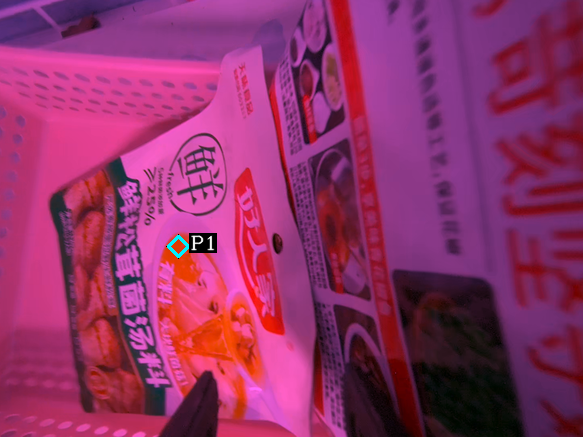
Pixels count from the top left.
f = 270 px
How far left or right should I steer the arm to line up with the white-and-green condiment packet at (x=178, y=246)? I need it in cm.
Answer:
left 5.9
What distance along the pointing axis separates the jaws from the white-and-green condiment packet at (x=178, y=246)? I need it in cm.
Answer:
7.8
